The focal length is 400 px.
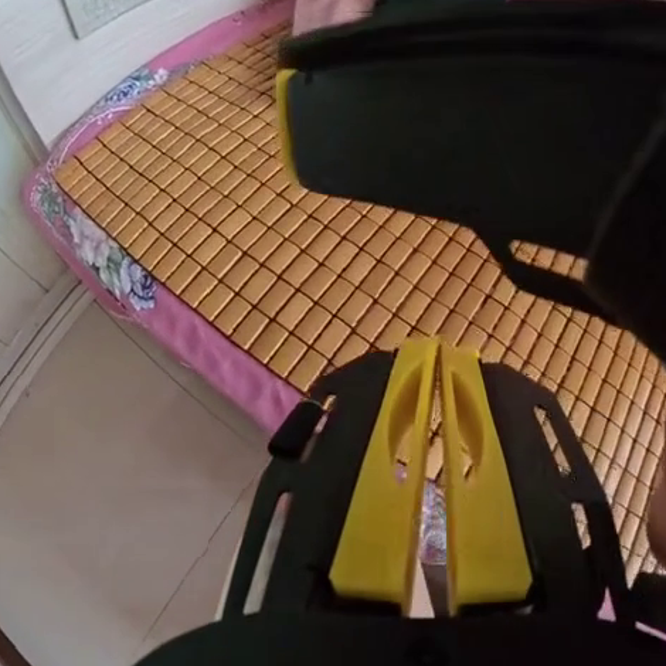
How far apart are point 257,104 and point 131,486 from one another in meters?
1.06

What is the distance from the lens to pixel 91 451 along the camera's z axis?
113.3 cm

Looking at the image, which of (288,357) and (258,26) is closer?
(288,357)

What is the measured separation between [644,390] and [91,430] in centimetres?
143.6

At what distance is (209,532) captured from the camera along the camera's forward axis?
1078mm

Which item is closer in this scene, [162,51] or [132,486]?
[162,51]

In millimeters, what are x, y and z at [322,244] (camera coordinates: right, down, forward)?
(-18, -125, 565)

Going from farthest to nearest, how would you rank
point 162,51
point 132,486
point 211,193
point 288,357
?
point 132,486 > point 162,51 > point 211,193 > point 288,357

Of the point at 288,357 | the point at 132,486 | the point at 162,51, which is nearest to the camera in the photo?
the point at 288,357

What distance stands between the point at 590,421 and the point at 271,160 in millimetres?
631

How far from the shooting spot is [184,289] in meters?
0.54

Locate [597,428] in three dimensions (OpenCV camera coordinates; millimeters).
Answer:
(367, 138, 468)

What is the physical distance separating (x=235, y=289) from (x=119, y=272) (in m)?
0.20

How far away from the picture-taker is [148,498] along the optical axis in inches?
43.06

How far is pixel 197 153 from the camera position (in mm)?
624

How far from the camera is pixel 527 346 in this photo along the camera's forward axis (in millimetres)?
512

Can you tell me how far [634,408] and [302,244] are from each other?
1.820ft

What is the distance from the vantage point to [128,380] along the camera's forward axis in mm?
1201

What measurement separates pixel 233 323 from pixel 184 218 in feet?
0.62

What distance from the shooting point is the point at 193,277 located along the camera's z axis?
0.55 m

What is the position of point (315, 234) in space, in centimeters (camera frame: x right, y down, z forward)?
(-2.8, -14.0, 57.0)

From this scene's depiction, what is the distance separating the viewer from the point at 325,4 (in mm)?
613

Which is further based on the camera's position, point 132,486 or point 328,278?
point 132,486
